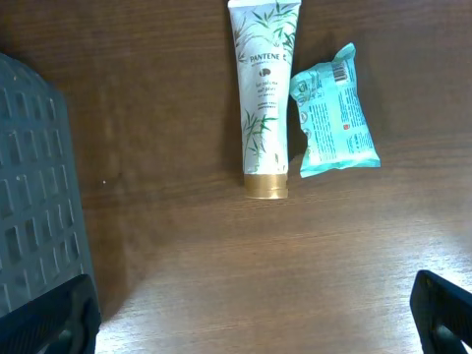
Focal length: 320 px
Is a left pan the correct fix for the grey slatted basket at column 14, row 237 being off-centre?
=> yes
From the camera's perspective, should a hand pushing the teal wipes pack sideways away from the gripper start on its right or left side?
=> left
